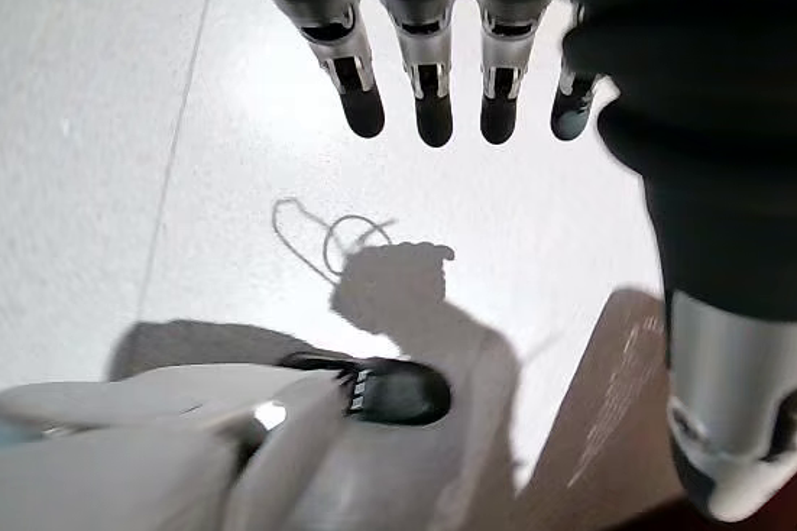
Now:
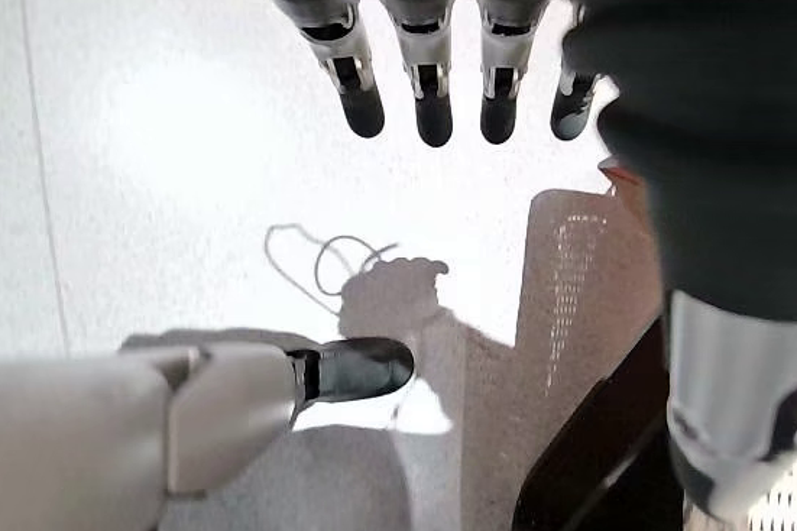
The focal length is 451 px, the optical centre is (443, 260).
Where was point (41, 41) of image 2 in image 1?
out of view
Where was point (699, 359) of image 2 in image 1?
on the gripper
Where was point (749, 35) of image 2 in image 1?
on the gripper
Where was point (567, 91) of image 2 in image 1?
on the gripper
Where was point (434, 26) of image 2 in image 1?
on the gripper
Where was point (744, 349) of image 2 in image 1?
on the gripper
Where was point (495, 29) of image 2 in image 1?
on the gripper
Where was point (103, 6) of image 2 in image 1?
out of view
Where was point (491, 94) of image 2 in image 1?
on the gripper
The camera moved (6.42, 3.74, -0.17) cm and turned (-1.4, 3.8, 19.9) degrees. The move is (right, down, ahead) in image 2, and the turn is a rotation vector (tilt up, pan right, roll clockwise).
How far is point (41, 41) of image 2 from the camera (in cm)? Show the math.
Match in image 1: out of view, so can't triangulate
Depth ≈ 52.4 cm
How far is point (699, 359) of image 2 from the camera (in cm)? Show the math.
Match in image 1: it moves with the camera, so can't triangulate
Depth ≈ 7.7 cm
